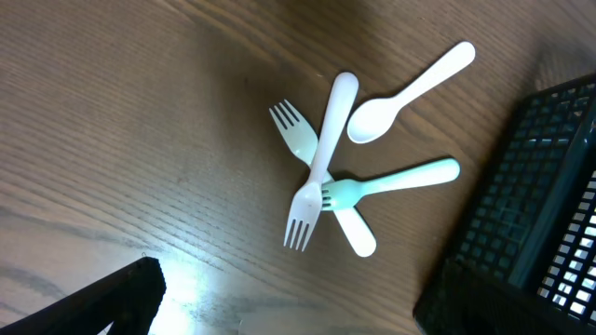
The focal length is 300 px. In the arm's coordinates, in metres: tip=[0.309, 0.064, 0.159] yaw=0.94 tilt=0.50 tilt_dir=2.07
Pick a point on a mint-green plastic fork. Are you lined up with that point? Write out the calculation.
Mint-green plastic fork: pixel (400, 179)
Where the gripper would land: (253, 204)
Offset right in the image ≈ 0.137 m
Offset up in the image ≈ 0.022 m
Image right, in the arm's axes = (cos(yaw), sin(yaw)) = (cos(0.94), sin(0.94)) = (0.590, 0.808)
Image up, in the arm's axes = (-sin(yaw), cos(yaw)) = (-0.808, 0.590)
Move = offset right * image right + offset up * image up = 0.137 * (0.590, 0.808) + 0.022 * (-0.808, 0.590) = (0.063, 0.124) m
Target = tip + move = (0.309, 0.064) + (0.063, 0.124) = (0.372, 0.188) m
Length of the move = sqrt(0.063^2 + 0.124^2) = 0.139 m
Lined up (within 0.02 m)? 0.139 >= 0.02, so no
